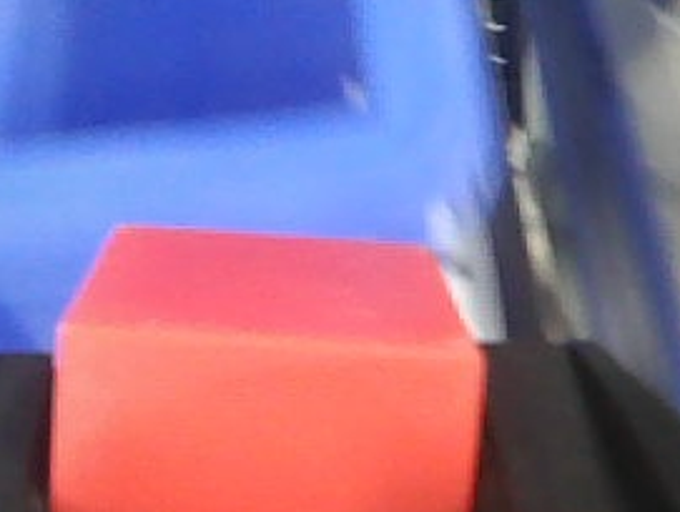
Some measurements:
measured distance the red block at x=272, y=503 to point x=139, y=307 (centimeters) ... 2
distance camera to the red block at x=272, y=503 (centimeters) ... 10
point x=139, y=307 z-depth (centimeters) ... 10
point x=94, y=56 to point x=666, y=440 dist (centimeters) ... 36
